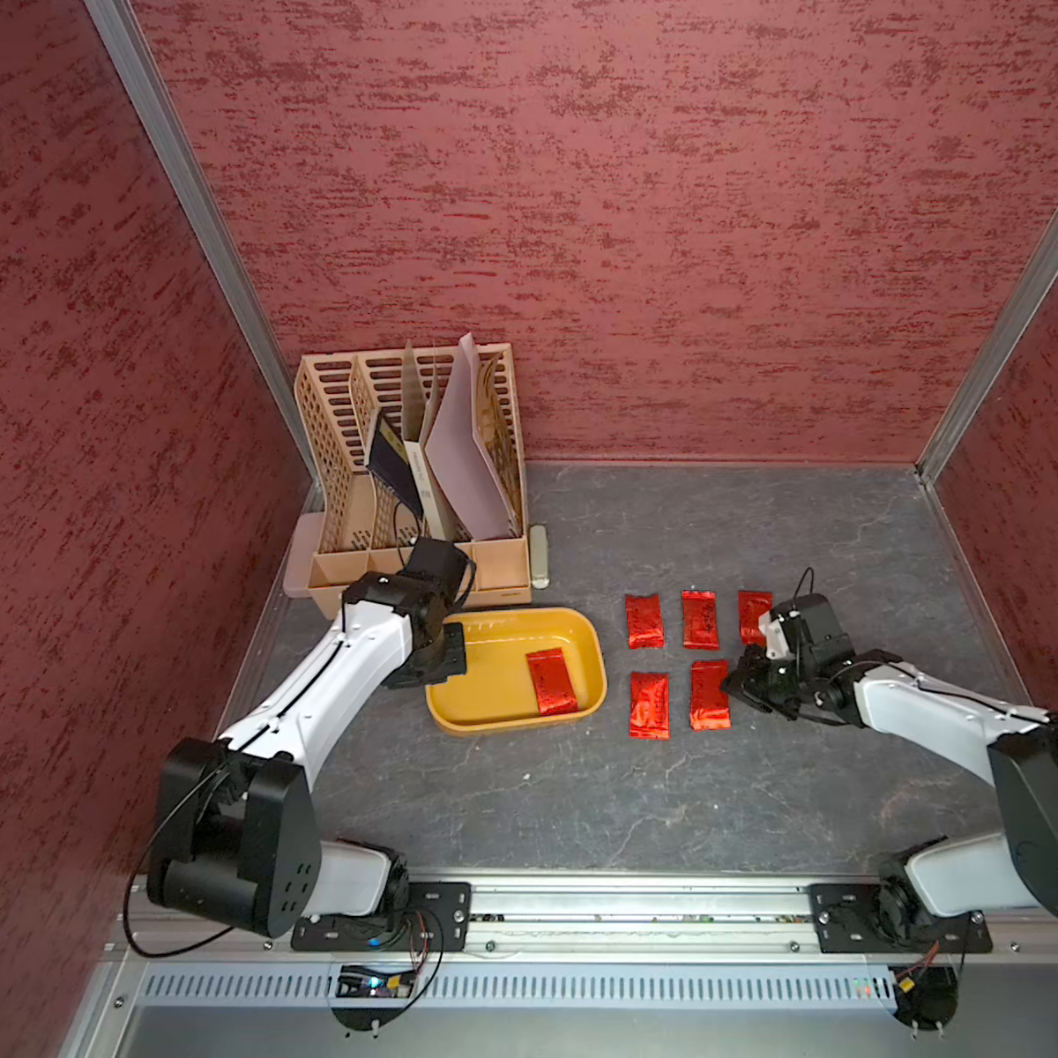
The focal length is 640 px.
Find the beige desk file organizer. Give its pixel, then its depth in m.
(411, 449), 0.841 m
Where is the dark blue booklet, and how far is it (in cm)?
(386, 462), 99.9 cm
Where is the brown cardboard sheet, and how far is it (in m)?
(412, 384), 1.013 m
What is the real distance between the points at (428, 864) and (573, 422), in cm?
74.6
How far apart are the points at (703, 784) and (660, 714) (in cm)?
10.7
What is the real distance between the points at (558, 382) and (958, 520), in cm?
78.7
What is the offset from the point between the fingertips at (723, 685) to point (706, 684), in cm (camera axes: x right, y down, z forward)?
-2.2, 0.2, 1.2
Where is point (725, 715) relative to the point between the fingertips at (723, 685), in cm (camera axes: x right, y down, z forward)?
-0.2, 3.6, -2.5
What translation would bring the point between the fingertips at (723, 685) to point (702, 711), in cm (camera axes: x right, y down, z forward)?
-3.3, 3.3, -1.8
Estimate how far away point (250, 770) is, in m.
0.444
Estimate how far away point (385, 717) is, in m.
0.916
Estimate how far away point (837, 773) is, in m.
0.875
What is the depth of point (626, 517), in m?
1.159
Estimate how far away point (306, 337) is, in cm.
105.4
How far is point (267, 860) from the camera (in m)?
0.417
